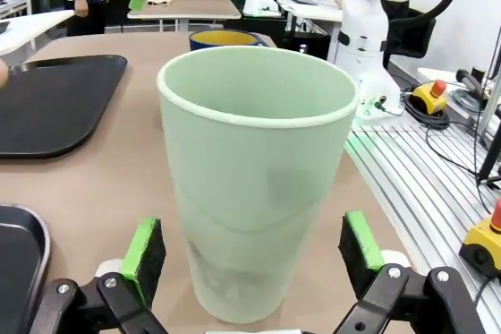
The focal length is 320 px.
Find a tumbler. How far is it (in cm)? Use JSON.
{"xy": [258, 180], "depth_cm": 11.3}
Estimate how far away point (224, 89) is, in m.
0.174
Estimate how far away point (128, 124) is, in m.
0.404
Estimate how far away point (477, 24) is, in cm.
206.3
